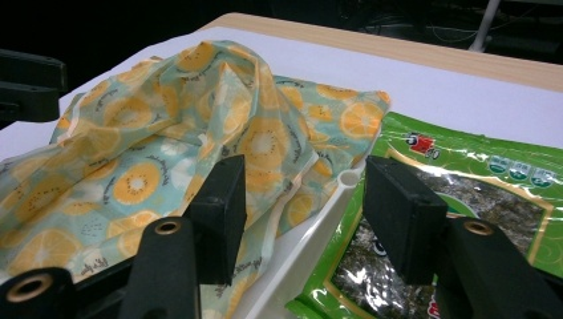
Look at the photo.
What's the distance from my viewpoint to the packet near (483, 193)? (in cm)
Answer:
16.0 cm
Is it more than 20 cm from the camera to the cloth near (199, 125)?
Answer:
yes
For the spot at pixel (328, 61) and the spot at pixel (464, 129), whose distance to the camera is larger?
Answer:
the spot at pixel (328, 61)
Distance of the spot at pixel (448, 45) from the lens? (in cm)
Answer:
149.1 cm
